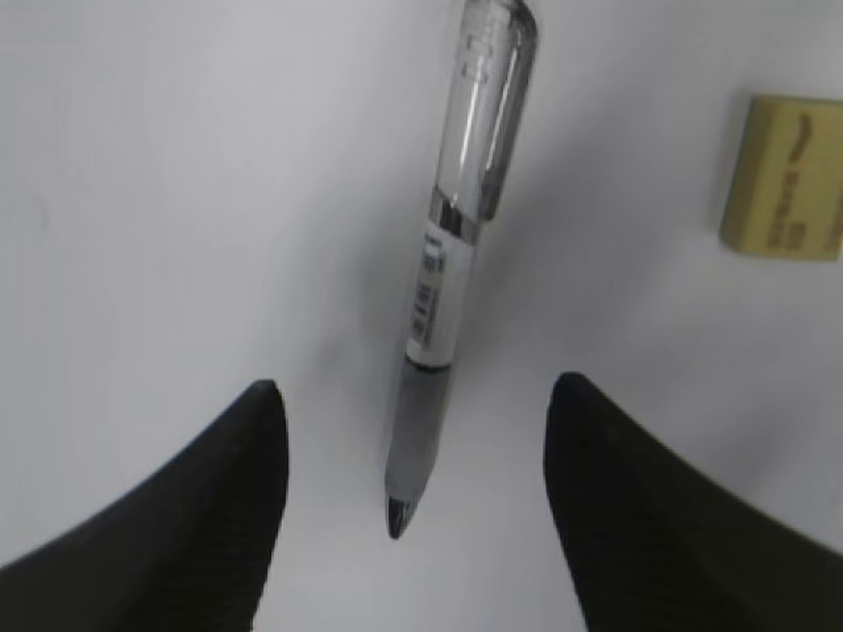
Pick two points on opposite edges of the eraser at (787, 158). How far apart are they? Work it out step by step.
True span ≈ 3.2 cm
Edges: (779, 259), (792, 96)
Apparent span = √((792 − 779)² + (259 − 96)²) = 164 px
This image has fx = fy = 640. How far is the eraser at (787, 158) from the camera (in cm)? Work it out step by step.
Distance = focal length × true span / apparent span = 640 × 3.2 / 164 = 12.5 cm
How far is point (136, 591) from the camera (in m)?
0.062
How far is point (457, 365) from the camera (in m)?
0.158
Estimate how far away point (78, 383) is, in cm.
16.2
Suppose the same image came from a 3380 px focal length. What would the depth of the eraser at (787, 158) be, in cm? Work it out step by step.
Distance = focal length × true span / apparent span = 3380 × 3.2 / 164 = 66.0 cm
